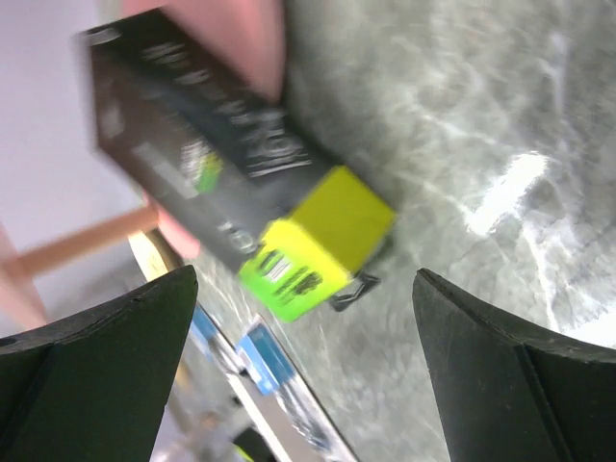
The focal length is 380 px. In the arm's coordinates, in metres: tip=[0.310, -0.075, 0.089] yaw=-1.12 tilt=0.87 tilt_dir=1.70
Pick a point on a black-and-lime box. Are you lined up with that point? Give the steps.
Black-and-lime box: at (285, 216)
Going straight down, the gripper lands at: (429, 200)
Error right in the picture ≈ -0.036 m
Error up in the picture ≈ 0.001 m
Picture right, in the arm's axes = (cos(yaw), sin(yaw)) = (cos(-1.12), sin(-1.12)) = (0.436, -0.900)
Picture up, in the arm's axes = (-sin(yaw), cos(yaw)) = (0.900, 0.436)
Move = error right × picture right + error up × picture up = -0.036 × (0.436, -0.900) + 0.001 × (0.900, 0.436) = (-0.015, 0.033) m
New position = tip + move = (0.310, -0.075) + (-0.015, 0.033) = (0.295, -0.042) m
Length of the move = √((-0.015)² + 0.033²) = 0.036 m
Lined up (within 0.02 m)? 0.036 ≥ 0.02, so no
